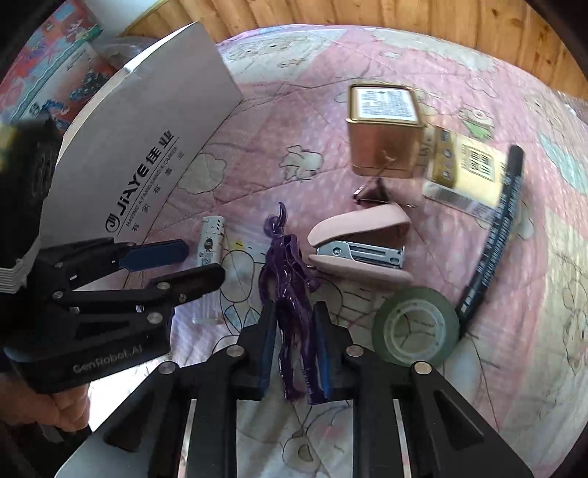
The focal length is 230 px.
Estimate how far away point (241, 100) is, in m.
0.237
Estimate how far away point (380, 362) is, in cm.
7.1
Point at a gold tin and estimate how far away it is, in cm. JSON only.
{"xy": [384, 118], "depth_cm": 12.1}
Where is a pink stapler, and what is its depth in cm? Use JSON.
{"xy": [360, 246], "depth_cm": 13.7}
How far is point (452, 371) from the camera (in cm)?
10.6
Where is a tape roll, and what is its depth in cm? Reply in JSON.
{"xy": [415, 324], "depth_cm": 12.4}
